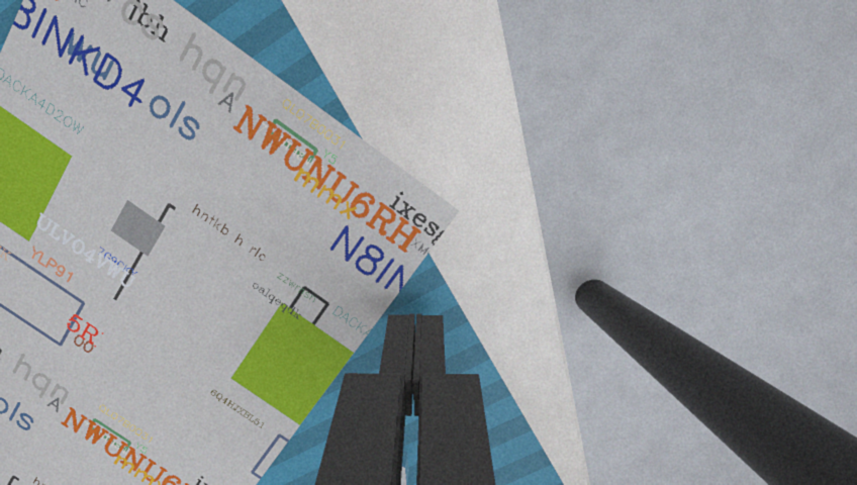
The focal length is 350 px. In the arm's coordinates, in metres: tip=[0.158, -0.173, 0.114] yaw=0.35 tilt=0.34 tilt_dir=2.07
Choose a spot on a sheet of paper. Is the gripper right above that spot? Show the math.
Sheet of paper: at (178, 249)
Spot straight below the gripper: (418, 317)
Offset right in the picture ~ -0.117 m
Offset up in the picture ~ 0.032 m
Picture right, in the arm's axes = (cos(yaw), sin(yaw)) = (cos(0.35), sin(0.35)) = (0.939, 0.343)
Picture up, in the arm's axes = (-sin(yaw), cos(yaw)) = (-0.343, 0.939)
Move = offset right * picture right + offset up * picture up = -0.117 * (0.939, 0.343) + 0.032 * (-0.343, 0.939) = (-0.121, -0.010) m
Target = tip + move = (0.158, -0.173) + (-0.121, -0.010) = (0.037, -0.183) m
Length of the move = sqrt((-0.121)**2 + (-0.010)**2) = 0.121 m
Lined up (within 0.02 m)? 0.121 >= 0.02, so no
